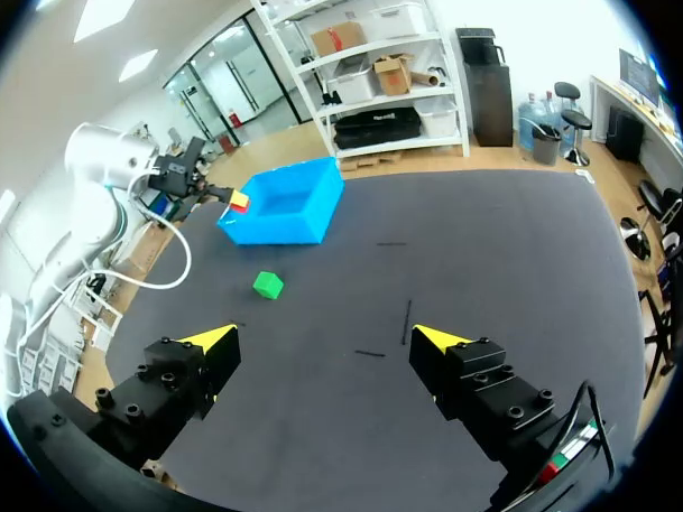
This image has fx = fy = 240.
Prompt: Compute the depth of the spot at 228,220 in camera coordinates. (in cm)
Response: 46 centimeters

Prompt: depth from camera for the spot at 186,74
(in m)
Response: 2.61 meters

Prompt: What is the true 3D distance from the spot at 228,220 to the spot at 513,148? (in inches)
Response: 79 inches

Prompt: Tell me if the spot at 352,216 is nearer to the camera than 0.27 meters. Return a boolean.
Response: false

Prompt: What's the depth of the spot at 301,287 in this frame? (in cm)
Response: 36 centimeters

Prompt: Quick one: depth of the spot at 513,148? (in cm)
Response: 138 centimeters

